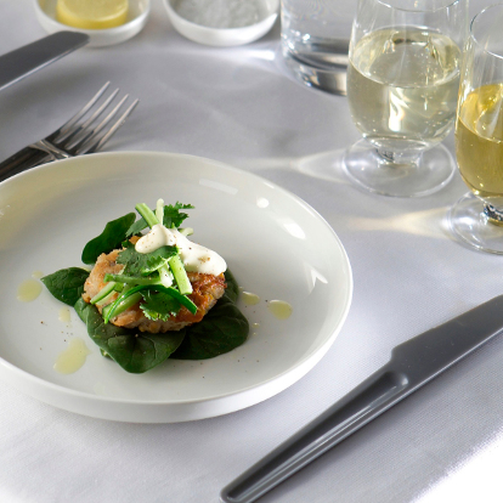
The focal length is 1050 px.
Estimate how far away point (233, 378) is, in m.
0.427
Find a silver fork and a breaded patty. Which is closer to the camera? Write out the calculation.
Silver fork: pixel (21, 160), depth ≈ 54.0 cm
Breaded patty: pixel (136, 315), depth ≈ 42.9 cm
Compare the depths: 42.9 < 54.0
Closer: breaded patty
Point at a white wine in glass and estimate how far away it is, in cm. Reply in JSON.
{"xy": [403, 88], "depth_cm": 49.8}
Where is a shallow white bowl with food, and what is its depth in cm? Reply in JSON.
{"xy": [74, 218], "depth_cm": 50.1}
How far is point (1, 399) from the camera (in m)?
0.435
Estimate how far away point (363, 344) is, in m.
0.460
